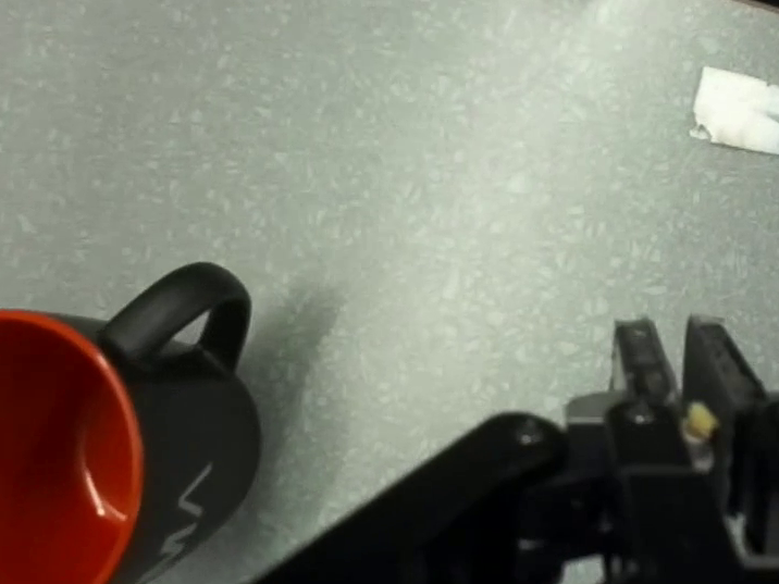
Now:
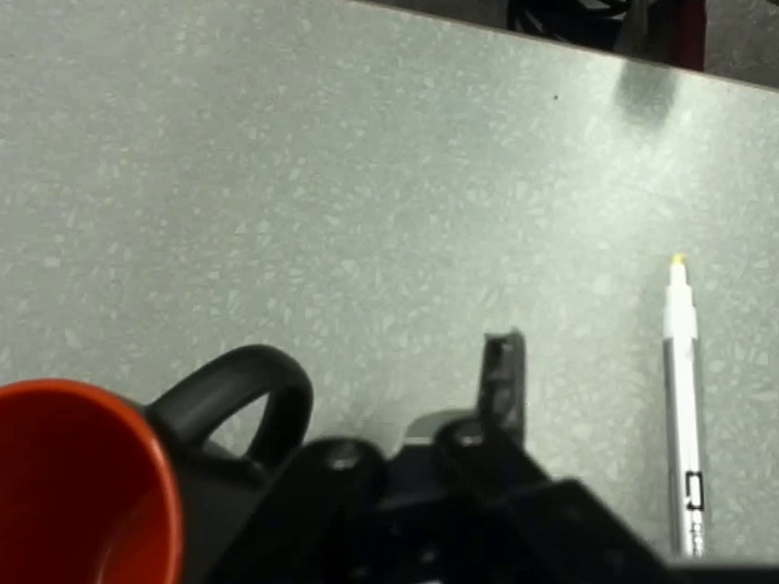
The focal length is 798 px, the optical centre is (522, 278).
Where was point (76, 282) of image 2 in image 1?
[21, 168]
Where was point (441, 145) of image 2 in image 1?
[364, 34]
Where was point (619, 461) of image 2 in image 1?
[527, 345]
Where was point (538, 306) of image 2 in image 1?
[458, 202]
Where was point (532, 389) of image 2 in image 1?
[452, 281]
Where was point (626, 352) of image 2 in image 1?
[536, 248]
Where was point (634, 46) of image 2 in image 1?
out of view
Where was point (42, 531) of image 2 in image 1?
[26, 419]
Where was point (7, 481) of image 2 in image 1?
out of view
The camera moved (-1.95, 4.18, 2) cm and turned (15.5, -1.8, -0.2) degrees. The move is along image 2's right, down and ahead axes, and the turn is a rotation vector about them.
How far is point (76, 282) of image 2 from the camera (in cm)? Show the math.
Match in image 1: (21, 168)
Lens distortion: small
With the camera's turn undone = (21, 168) rotated by (-15.5, 1.8, 0.2) degrees = (56, 384)
Disparity in y = 384 − 282 = 102 px
Pixels from centre = 384 − 278 = 106 px
Depth = (focal length × move down − pixels from centre × move ahead) / disparity = (798 × 4.18 − 106 × 2) / 102 = (3335.64 − 212) / 102 = 3123.64 / 102 = 30.6 cm
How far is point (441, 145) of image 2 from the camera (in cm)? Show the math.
Match in image 1: (364, 34)
Lens distortion: small
With the camera's turn undone = (364, 34) rotated by (-15.5, 1.8, 0.2) degrees = (397, 257)
Disparity in y = 257 − 145 = 112 px
Pixels from centre = 257 − 278 = -21 px
Depth = (focal length × move down − pixels from centre × move ahead) / disparity = (798 × 4.18 − (-21) × 2) / 112 = (3335.64 − (-42)) / 112 = 3377.64 / 112 = 30.2 cm
